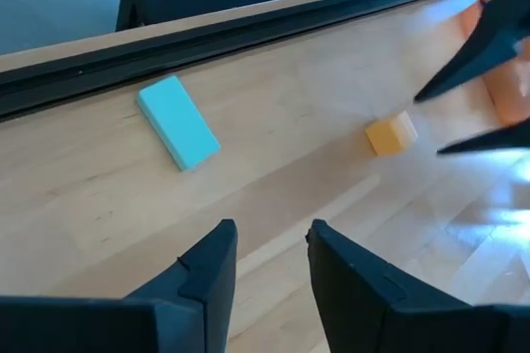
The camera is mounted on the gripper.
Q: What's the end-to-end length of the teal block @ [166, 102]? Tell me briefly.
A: Probably 6.0 centimeters.
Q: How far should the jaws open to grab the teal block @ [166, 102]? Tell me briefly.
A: That'd be about 3.2 centimeters.
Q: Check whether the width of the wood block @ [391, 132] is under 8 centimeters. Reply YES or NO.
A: YES.
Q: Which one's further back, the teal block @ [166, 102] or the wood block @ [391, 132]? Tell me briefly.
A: I think the wood block.
